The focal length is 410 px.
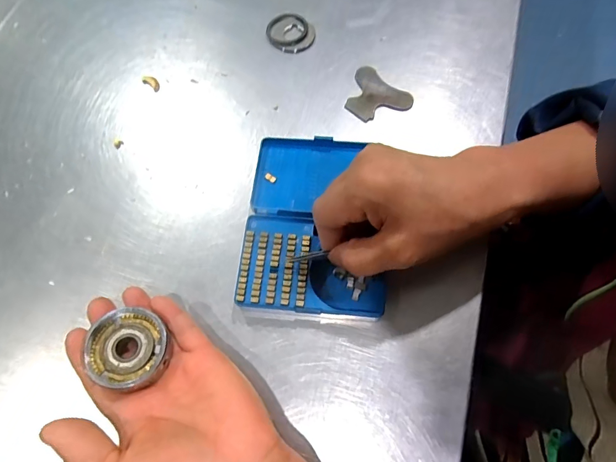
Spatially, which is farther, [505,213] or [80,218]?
[80,218]

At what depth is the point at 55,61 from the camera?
0.397 m

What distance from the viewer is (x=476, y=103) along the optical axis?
0.372 m

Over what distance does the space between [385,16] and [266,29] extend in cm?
11.9

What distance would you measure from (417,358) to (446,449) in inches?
2.31

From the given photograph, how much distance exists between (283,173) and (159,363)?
0.560 ft

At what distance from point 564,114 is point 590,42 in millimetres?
1644

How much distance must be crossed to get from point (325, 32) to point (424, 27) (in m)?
0.096

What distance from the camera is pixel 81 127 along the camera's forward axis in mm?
367

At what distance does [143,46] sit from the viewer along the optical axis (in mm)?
402

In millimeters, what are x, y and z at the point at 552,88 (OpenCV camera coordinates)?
(1015, -592, 1689)

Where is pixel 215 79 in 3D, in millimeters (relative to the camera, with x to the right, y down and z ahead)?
(-87, -143, 383)

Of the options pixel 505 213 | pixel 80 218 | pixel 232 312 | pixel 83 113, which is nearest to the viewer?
pixel 505 213

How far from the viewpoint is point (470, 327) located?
0.291m

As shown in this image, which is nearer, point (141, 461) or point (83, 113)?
point (141, 461)

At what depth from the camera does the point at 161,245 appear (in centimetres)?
32.0

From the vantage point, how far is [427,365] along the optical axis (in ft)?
0.937

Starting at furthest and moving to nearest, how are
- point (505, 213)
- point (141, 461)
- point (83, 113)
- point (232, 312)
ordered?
point (83, 113), point (232, 312), point (505, 213), point (141, 461)

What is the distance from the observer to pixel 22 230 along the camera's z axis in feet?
1.080

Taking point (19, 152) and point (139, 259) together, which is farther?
point (19, 152)

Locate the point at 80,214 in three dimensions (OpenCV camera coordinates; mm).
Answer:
(-186, -14, 332)

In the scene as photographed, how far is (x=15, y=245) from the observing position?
12.77 inches

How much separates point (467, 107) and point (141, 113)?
0.299 metres
